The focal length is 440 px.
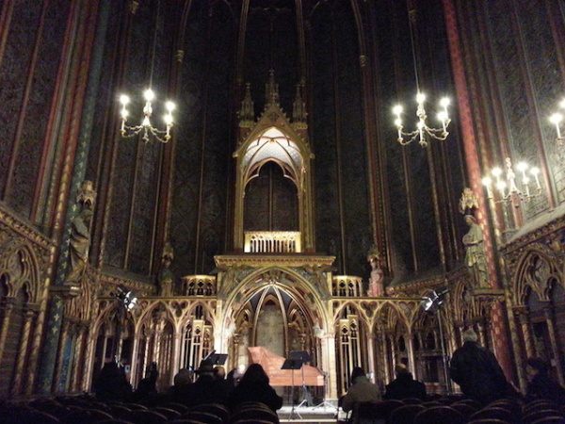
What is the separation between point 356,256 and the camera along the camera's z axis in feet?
62.3

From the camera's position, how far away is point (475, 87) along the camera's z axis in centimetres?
1338

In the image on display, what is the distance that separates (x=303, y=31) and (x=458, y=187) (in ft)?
40.7

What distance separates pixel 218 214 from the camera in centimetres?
1968

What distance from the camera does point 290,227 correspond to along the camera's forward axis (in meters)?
19.8

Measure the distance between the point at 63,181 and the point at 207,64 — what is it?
1224cm

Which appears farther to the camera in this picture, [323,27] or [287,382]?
[323,27]

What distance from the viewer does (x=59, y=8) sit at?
11.9 m

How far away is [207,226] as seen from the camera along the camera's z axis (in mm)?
19325

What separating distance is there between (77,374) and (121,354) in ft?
6.37

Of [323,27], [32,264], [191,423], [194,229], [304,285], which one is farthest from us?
[323,27]

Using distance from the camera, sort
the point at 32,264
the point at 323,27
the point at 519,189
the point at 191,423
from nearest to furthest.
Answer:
the point at 191,423, the point at 32,264, the point at 519,189, the point at 323,27

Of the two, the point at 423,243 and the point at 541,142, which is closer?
the point at 541,142

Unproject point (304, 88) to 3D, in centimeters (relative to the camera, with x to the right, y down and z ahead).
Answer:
(107, -599, 2131)

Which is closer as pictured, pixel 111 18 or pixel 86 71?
pixel 86 71

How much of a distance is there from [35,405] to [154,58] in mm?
16022

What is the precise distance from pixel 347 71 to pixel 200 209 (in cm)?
998

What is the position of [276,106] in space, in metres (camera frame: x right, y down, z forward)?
(-0.25, -4.27, 17.75)

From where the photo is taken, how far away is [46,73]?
11.3 meters

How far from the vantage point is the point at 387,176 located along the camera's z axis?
1865 cm

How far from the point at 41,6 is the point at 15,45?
179 cm

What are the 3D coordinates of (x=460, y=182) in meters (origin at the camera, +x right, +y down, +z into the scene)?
(5.64, -0.94, 14.01)

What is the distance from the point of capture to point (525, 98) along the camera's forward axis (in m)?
11.8
